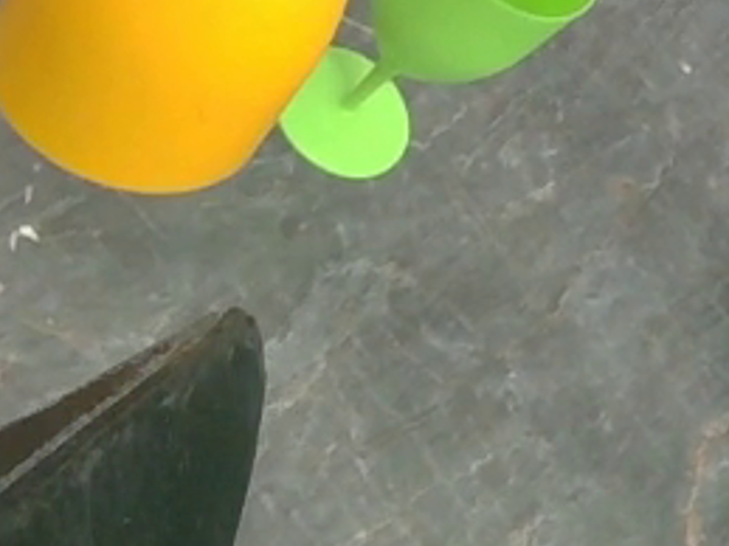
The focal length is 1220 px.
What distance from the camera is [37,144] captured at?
34.8 cm

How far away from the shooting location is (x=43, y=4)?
1.084 feet

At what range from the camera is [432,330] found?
61.1 centimetres

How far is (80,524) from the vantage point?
0.11 meters

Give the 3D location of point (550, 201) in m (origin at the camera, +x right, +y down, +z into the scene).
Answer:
(0.105, -0.040, 0.679)

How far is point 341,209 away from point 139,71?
0.969 feet

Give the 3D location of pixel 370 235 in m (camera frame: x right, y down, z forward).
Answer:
(0.005, -0.019, 0.616)

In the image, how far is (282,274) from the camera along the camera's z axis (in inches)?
23.06

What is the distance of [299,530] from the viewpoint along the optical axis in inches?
21.39

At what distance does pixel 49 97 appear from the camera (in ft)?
1.11

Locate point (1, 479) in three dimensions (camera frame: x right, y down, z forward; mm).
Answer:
(-26, 15, 101)

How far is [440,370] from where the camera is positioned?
1.985 feet

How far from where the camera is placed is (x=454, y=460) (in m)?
0.59

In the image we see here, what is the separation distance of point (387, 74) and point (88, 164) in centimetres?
25.7

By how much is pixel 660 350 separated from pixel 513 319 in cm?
9.8

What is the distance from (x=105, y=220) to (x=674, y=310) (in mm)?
319

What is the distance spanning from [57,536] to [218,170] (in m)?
0.26
